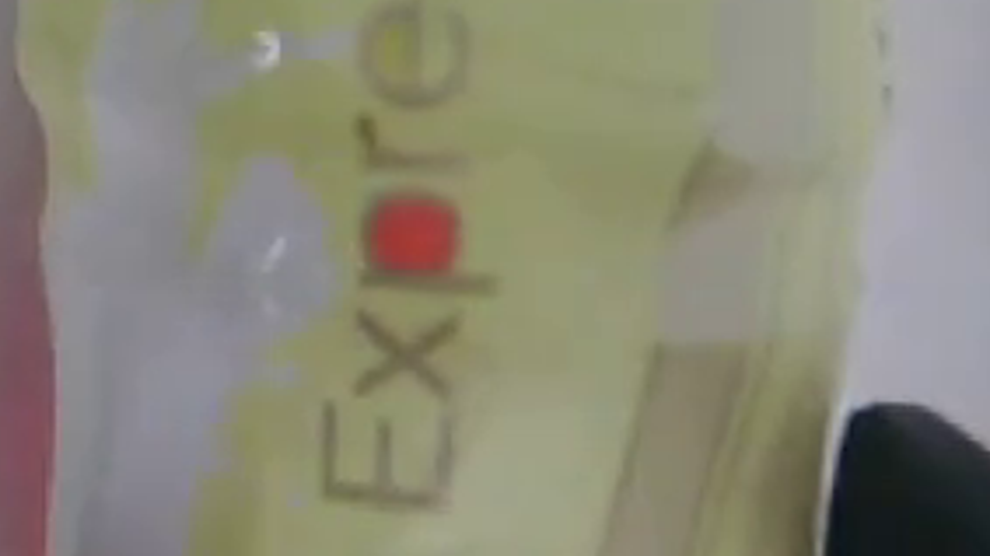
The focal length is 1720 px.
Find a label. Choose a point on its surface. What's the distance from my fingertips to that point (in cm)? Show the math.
Where the fingertips would meet: at (336, 506), depth ≈ 12.0 cm
Label: at (439, 155), depth ≈ 10.0 cm
Forward = object depth - fingertip depth = 10.0 - 12.0 = -2.0 cm
Right of the fingertips ≈ 0.6 cm
Down from the fingertips ≈ -2.6 cm
Straight-line distance = sqrt(forward^2 + right^2 + down^2) = sqrt((-2.0)^2 + 0.6^2 + (-2.6)^2) = 3.3 cm
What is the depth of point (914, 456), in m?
0.107
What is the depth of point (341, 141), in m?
0.101
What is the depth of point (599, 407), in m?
0.103
